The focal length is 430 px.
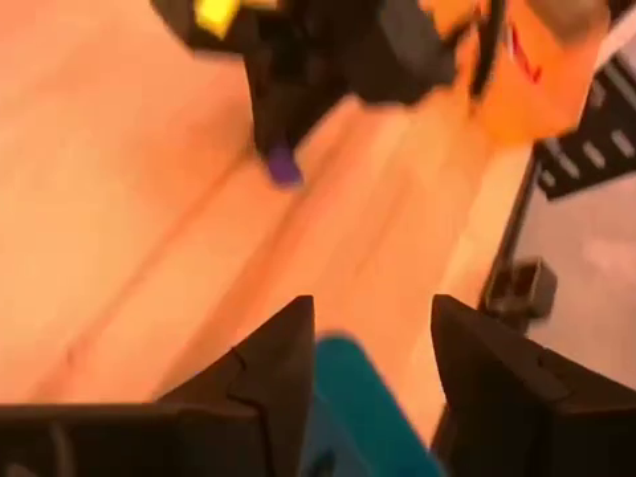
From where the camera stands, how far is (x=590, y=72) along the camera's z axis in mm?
458

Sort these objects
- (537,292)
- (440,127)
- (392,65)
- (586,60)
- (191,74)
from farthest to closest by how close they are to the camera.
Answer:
1. (586,60)
2. (440,127)
3. (537,292)
4. (191,74)
5. (392,65)

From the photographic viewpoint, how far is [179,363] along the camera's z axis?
0.246 metres

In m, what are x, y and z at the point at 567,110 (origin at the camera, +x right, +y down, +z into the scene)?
(0.254, -0.130, 0.424)

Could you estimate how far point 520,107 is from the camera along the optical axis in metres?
0.401

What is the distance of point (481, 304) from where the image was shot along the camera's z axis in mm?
367

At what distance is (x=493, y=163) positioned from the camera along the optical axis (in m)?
0.434

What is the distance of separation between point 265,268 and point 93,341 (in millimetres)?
107

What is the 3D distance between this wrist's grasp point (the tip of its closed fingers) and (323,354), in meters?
0.136

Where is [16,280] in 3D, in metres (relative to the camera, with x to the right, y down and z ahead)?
(-0.152, 0.021, 0.221)

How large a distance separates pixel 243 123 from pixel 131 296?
14.0 centimetres

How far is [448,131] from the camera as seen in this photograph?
414 mm

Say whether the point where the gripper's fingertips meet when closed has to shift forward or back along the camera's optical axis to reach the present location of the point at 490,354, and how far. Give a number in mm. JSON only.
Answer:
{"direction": "back", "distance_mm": 36}

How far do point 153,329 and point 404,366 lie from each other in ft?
0.589

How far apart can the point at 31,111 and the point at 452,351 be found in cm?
26.2

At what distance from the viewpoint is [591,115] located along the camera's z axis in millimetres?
601

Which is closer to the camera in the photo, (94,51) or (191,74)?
(94,51)

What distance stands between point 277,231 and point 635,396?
9.93 inches

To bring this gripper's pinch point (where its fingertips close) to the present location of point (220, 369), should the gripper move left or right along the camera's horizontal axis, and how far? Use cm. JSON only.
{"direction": "left", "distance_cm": 3.0}

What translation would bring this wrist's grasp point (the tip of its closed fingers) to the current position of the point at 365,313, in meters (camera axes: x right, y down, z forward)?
(0.020, 0.035, 0.204)

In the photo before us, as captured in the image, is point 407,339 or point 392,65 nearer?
point 392,65

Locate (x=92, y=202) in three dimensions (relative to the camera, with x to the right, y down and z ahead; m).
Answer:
(-0.128, -0.021, 0.247)

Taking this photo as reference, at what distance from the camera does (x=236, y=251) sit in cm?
28.0

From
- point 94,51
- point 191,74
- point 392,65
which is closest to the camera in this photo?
point 392,65

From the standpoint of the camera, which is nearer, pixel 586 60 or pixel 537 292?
pixel 537 292

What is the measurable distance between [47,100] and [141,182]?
0.067 meters

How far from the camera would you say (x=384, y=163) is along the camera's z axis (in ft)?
1.188
